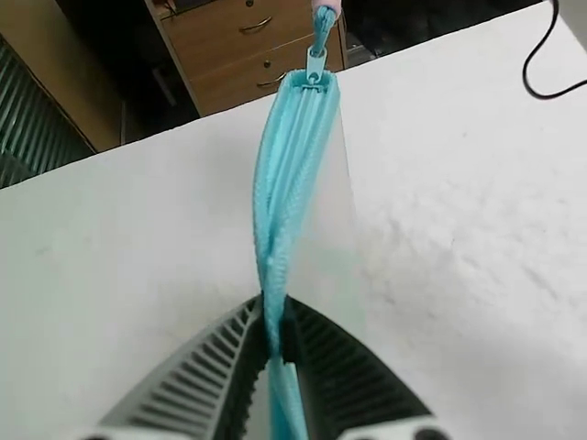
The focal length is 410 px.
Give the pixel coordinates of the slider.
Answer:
(315, 65)

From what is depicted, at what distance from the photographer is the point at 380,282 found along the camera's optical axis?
35.4 centimetres

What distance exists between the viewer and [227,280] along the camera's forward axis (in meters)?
0.39

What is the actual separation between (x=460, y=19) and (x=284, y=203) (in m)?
1.70

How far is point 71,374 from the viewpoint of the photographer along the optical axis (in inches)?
14.47

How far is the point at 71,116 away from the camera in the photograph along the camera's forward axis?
1115 millimetres

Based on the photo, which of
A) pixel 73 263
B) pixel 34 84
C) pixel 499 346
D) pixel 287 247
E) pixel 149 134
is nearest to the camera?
pixel 287 247

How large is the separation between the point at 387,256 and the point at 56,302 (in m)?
0.34

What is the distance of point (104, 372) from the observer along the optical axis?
36.0 centimetres

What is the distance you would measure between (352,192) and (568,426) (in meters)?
0.26

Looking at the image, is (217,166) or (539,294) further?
(217,166)

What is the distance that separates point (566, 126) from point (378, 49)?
1.52 m

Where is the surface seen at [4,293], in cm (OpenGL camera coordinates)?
(-31.6, -7.9, -45.2)

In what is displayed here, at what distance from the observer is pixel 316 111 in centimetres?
15.5

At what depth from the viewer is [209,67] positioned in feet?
4.12

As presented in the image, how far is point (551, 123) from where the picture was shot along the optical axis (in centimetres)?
42.8

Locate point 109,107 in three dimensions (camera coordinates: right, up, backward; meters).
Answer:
(-0.607, 0.374, -1.371)

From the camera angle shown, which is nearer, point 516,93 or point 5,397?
point 5,397
